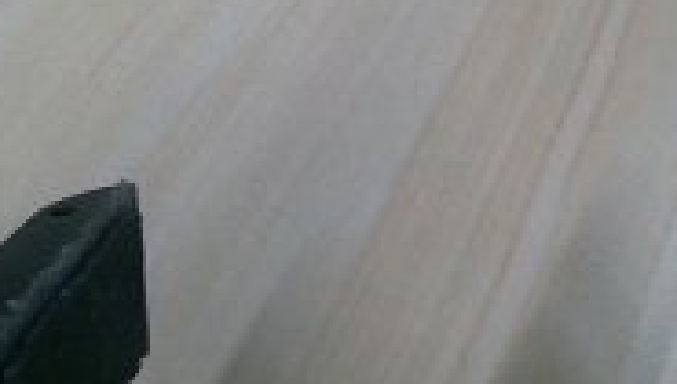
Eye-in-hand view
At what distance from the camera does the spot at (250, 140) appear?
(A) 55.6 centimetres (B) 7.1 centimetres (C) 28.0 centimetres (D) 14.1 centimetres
(D) 14.1 centimetres
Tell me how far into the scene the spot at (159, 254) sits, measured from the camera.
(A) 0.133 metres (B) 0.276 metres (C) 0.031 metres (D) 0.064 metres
(A) 0.133 metres
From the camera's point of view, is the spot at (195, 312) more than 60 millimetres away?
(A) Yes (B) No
(A) Yes
